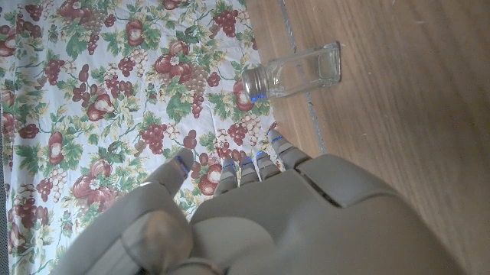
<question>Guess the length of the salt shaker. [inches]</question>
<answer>4 inches.</answer>
